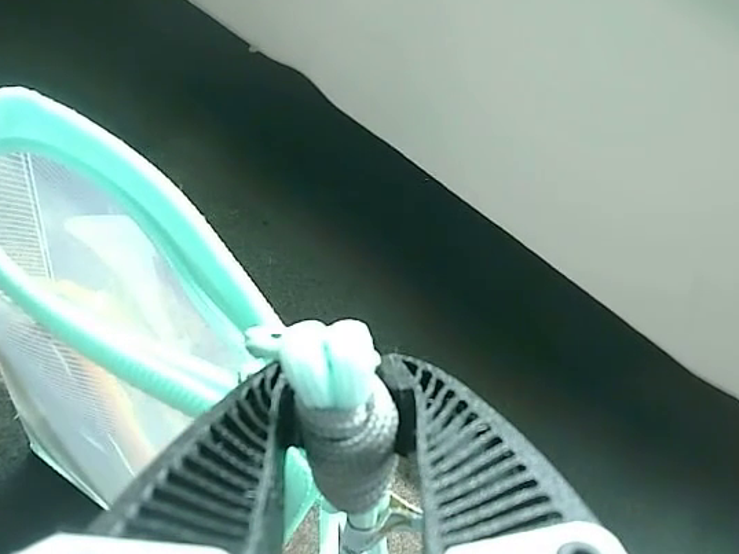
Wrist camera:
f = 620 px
<question>Am I right that pixel <624, 216> is closer to the camera than pixel <25, 444>, or not?</question>
<answer>no</answer>
<question>Am I right that pixel <684, 249> is closer to the camera than pixel <321, 212>, or not?</question>
<answer>yes</answer>
<question>Am I right that pixel <337, 406> is closer to the camera than pixel <369, 212>, or not?</question>
<answer>yes</answer>
<question>60 centimetres: is pixel <567, 400> farther than that from the camera?</question>
<answer>no</answer>
